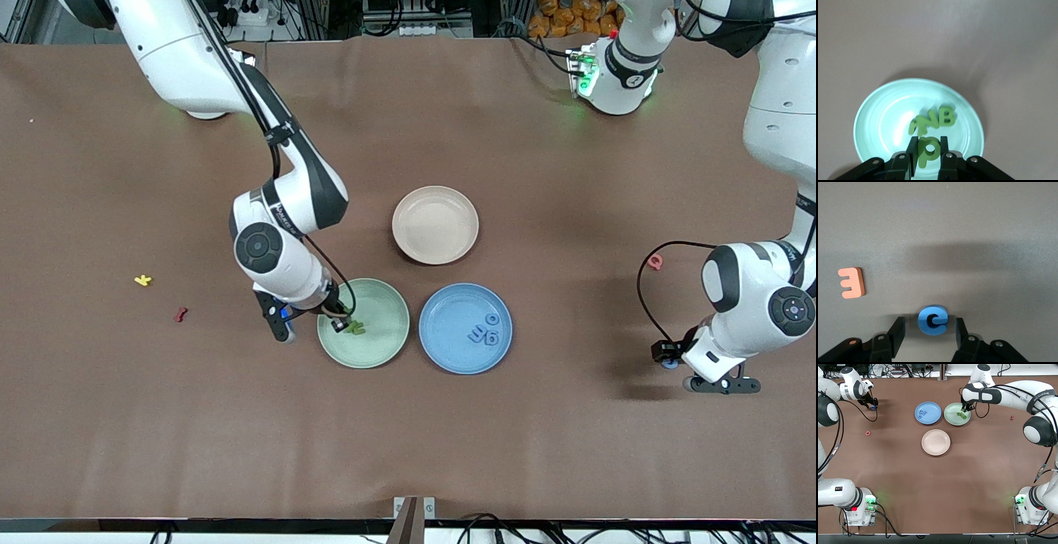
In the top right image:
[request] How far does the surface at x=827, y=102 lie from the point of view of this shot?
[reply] 243mm
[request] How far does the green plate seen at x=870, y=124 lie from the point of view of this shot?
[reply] 223mm
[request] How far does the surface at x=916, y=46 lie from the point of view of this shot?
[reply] 208mm
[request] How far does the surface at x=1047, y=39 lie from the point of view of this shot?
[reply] 192mm
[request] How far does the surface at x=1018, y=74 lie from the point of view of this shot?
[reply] 206mm
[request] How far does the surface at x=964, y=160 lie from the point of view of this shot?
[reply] 119mm
